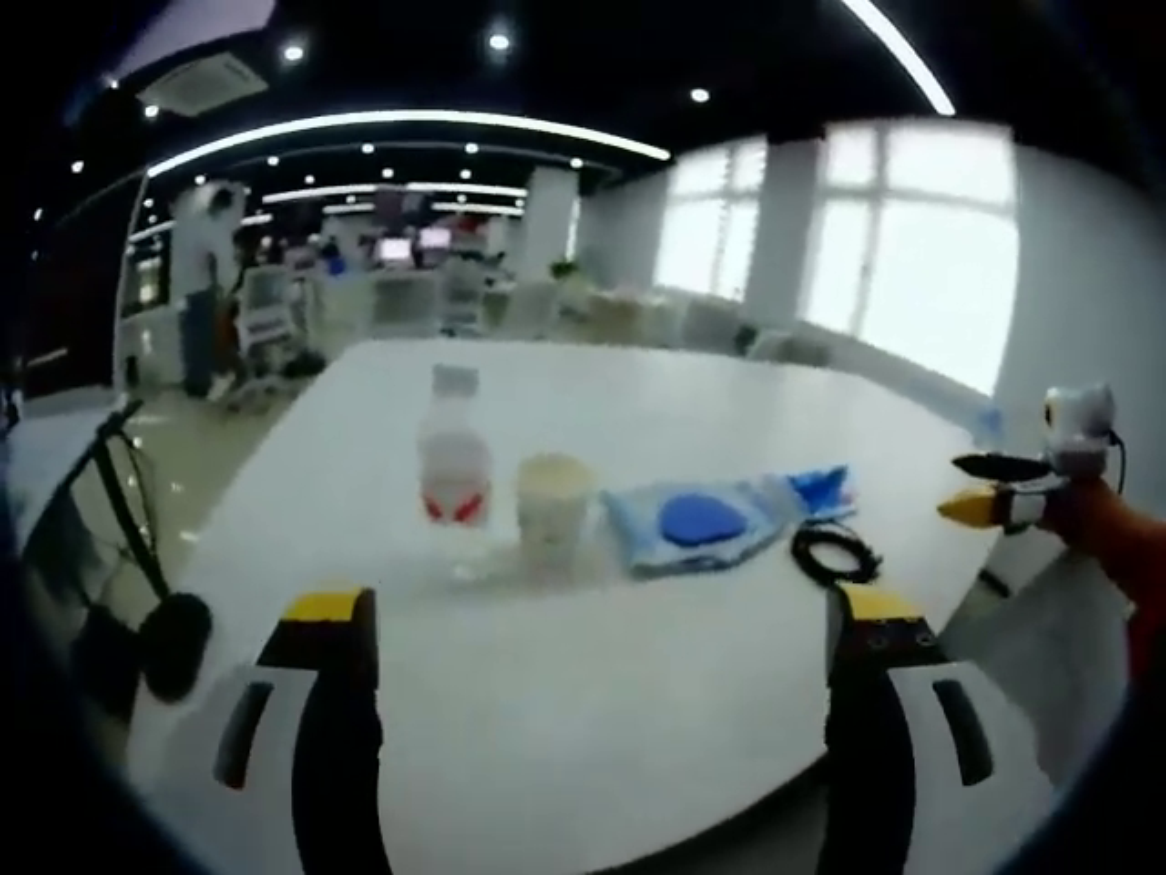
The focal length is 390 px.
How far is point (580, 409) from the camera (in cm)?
69.1
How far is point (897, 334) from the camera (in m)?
1.915
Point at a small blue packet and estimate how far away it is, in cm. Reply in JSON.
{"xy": [824, 487], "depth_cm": 47.7}
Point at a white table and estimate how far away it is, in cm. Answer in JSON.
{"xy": [602, 711], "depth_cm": 19.9}
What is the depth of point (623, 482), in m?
0.479
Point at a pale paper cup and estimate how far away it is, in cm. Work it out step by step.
Location: (554, 516)
Endpoints: (518, 518), (585, 518)
Span in the image = 585 - 518 = 67 px
Actual span ≈ 5.5 cm
Depth = focal length · actual span / span in the image = 390 · 5.5 / 67 = 32.0 cm
